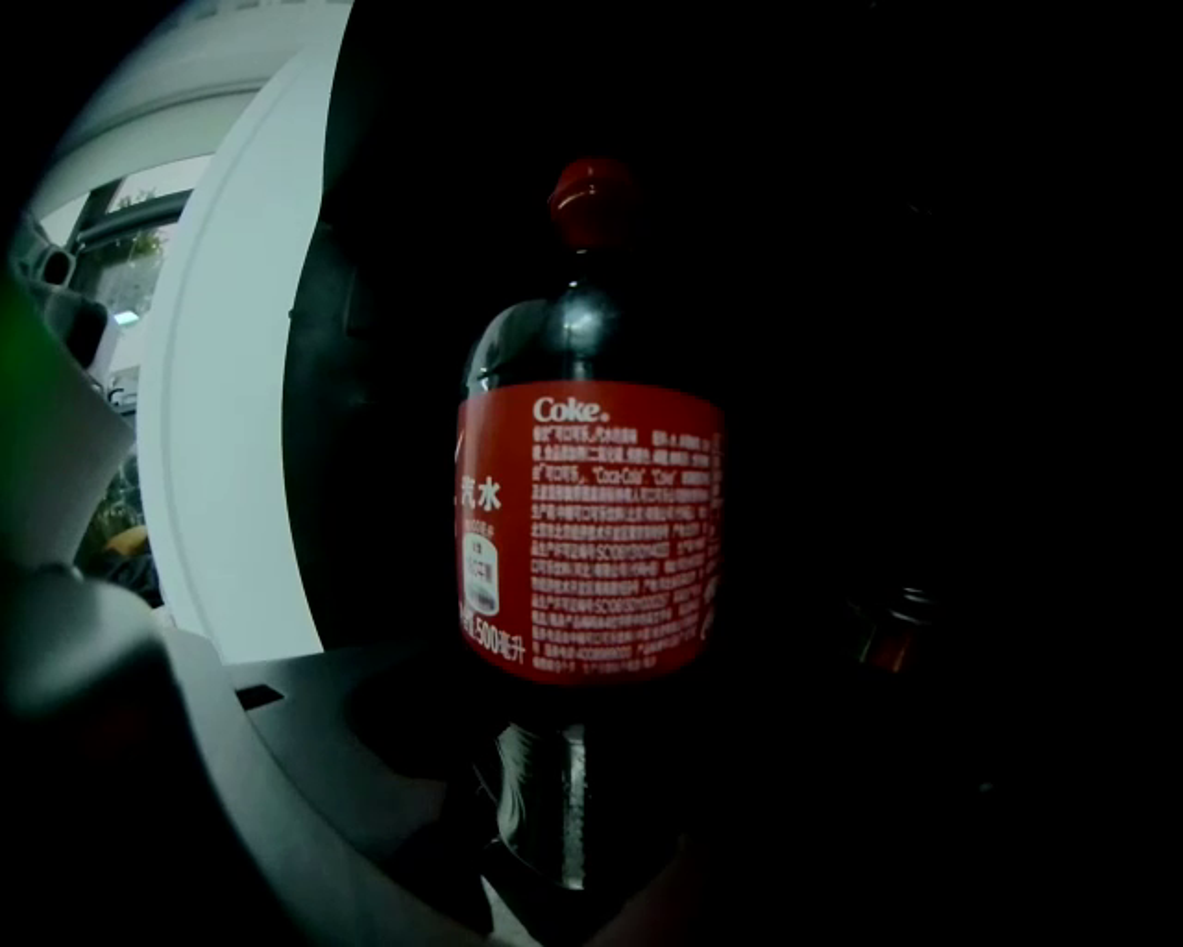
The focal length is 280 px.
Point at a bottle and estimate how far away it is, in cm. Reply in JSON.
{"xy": [588, 435], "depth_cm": 6.9}
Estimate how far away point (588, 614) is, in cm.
6.8
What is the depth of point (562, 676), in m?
0.068
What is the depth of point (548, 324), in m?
0.075
